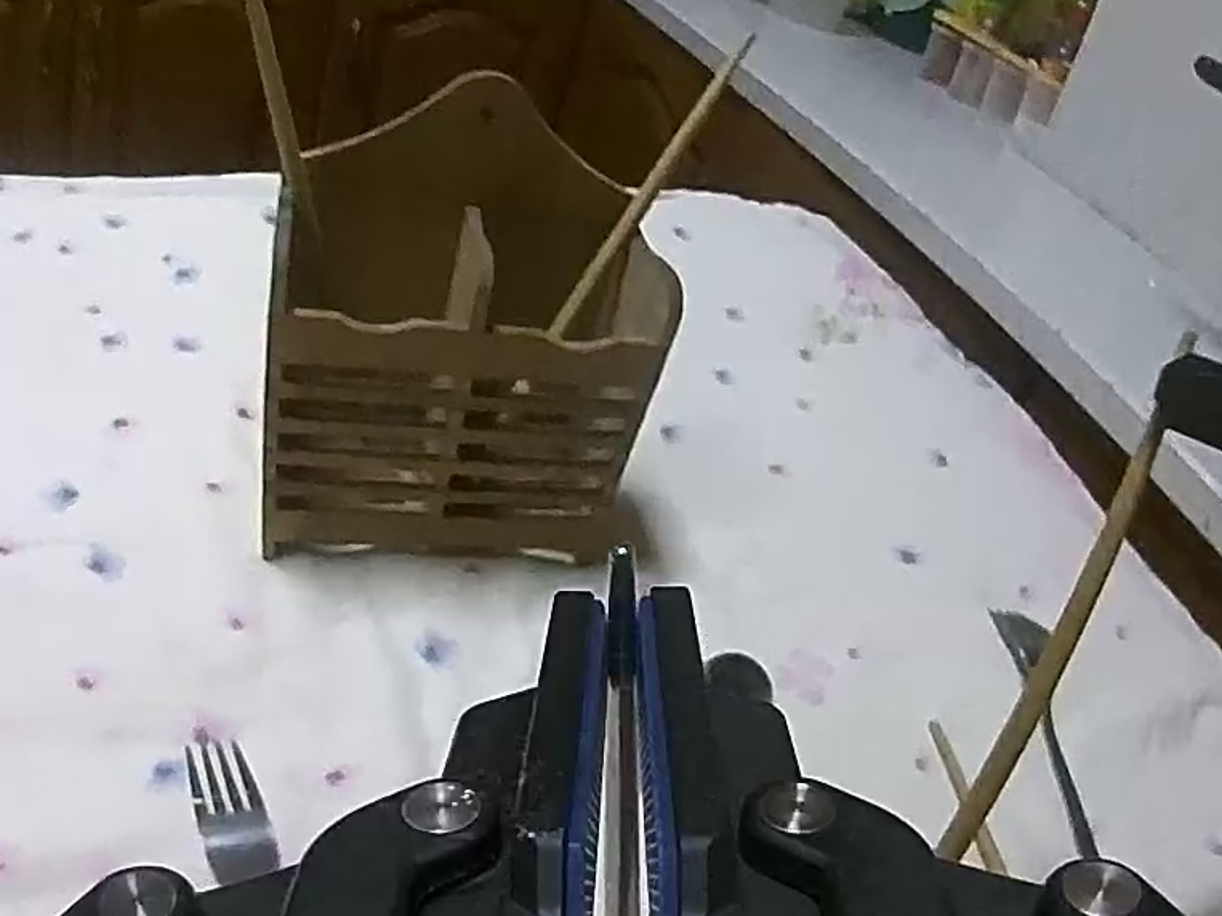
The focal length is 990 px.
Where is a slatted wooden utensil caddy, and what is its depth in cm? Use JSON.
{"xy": [430, 418], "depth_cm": 36.2}
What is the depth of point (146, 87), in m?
1.196
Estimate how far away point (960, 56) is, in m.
1.165
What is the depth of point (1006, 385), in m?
0.696
